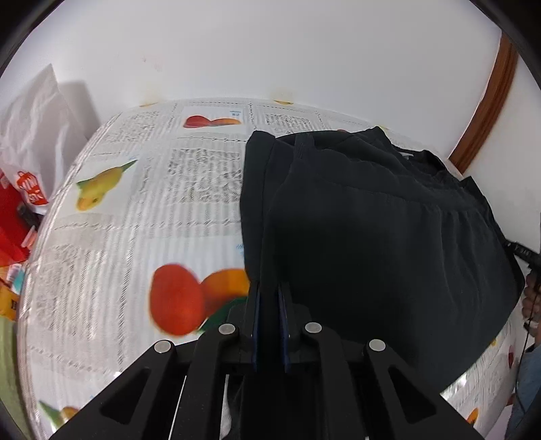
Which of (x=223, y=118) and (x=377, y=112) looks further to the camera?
(x=377, y=112)

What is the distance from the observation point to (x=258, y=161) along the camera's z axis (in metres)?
0.171

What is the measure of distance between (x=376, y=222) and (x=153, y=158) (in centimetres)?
23.3

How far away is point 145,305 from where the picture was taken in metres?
0.119

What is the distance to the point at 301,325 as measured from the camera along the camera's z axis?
7.7 cm

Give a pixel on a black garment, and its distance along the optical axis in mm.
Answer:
[372,237], 151 mm

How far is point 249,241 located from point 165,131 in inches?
7.92

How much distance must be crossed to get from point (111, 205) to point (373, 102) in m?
0.486

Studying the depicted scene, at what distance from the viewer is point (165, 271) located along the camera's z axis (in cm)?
13.6

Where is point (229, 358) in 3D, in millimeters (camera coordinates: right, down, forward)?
(-13, 44, 64)

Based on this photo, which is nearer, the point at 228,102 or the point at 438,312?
the point at 438,312

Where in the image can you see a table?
(111, 237)

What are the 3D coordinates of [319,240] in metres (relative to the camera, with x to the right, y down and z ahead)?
(0.035, 0.004, 0.141)

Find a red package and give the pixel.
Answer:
[13, 220]

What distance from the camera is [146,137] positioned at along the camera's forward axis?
0.215 metres

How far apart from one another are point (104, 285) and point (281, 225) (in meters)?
0.140

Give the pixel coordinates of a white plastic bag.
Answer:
(37, 118)

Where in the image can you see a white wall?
(270, 50)

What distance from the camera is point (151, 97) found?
0.271m

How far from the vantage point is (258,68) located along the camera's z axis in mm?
271

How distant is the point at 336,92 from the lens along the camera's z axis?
1.049 ft
